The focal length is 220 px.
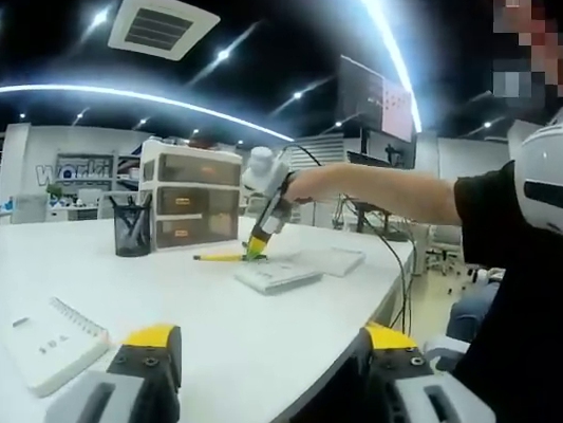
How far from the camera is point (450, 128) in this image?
3489 mm

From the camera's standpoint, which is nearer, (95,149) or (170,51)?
(170,51)

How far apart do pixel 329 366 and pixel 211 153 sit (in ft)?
1.576

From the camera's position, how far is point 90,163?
341.2 cm

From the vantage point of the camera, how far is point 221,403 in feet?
0.299

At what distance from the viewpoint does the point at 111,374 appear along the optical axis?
4.2 cm

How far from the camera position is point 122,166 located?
408.2 cm

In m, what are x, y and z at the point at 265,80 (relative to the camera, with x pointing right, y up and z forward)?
(-0.231, 2.110, 3.155)

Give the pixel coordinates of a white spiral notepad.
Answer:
[50, 341]

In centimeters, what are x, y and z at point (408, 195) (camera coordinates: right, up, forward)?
(20.9, 2.9, 32.5)

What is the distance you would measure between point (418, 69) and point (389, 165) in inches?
91.30

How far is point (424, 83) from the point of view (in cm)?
241.4

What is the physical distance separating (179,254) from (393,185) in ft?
1.381

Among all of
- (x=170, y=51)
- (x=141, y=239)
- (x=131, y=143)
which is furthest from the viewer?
(x=131, y=143)

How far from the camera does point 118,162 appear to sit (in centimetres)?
402.1

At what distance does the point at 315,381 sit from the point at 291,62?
337.3 centimetres

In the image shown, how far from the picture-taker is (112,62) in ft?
6.247

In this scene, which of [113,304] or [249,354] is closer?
[249,354]
